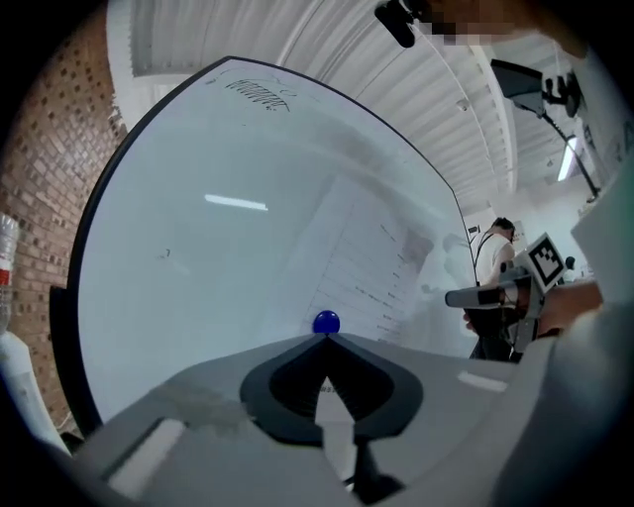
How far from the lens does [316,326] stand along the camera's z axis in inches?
5.86

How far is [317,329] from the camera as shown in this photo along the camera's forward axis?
0.489 ft
